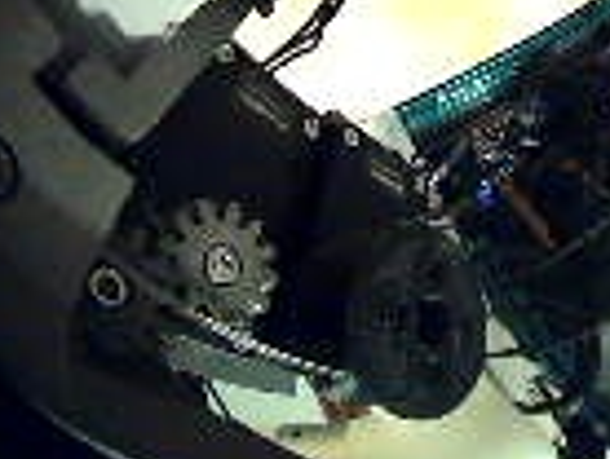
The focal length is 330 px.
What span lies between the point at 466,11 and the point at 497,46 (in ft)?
0.163

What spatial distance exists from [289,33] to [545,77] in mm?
283

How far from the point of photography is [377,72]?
0.674ft

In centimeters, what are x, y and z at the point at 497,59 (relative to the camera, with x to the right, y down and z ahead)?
(17.7, -14.0, 26.3)

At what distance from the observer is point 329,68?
0.199m

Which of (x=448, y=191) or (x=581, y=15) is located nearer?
(x=581, y=15)

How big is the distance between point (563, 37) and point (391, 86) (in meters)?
0.222

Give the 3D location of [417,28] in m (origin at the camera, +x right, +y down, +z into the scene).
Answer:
(0.065, -0.114, 0.175)

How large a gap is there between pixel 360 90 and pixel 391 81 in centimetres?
2.2

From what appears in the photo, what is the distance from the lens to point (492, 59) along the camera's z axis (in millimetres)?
262

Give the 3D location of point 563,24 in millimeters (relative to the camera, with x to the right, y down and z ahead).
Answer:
(254, -168, 233)

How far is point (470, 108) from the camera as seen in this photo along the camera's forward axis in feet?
1.058

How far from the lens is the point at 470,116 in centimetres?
33.7

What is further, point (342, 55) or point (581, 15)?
point (581, 15)

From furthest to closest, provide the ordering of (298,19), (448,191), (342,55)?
(448,191), (342,55), (298,19)

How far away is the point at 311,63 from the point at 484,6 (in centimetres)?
11.9

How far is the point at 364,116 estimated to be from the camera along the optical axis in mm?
243

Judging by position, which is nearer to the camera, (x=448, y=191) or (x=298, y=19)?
(x=298, y=19)

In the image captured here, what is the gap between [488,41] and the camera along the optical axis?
0.190 meters

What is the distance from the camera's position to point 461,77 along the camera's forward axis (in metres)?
0.277

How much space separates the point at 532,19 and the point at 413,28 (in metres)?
0.101

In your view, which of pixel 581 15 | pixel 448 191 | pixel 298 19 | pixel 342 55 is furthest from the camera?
pixel 448 191

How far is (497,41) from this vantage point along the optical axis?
0.192 m
